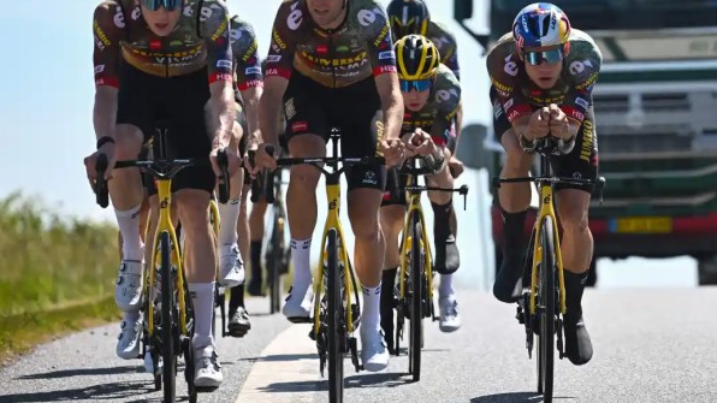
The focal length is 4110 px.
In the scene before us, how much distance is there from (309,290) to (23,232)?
108 ft

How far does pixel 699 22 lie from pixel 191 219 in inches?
835

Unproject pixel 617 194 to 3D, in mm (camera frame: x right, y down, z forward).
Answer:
(2491, -69, 39526)

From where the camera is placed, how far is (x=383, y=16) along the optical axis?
18591 mm

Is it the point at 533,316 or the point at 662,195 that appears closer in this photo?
the point at 533,316

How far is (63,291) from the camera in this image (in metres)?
37.0

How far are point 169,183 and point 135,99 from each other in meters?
1.62

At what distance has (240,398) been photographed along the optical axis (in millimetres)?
18160

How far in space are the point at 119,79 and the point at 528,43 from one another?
6.62 feet

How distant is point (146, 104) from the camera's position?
59.2 ft

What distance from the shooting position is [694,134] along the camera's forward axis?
39.4m

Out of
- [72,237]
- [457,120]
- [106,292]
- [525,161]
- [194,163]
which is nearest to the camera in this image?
[194,163]

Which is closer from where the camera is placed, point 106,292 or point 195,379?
point 195,379

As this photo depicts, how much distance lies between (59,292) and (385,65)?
1829 cm

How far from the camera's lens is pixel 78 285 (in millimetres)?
38758

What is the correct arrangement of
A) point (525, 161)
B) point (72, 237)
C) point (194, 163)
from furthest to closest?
point (72, 237) > point (525, 161) > point (194, 163)

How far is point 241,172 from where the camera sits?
2252 centimetres

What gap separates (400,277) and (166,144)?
4.33m

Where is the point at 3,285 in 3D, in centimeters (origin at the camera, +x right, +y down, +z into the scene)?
(-311, 74, 3595)

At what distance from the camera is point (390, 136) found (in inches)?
687

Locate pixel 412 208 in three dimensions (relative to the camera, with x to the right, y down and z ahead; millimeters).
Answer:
(292, 39, 22437)

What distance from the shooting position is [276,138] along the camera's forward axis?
17906 mm

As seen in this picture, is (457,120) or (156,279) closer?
(156,279)
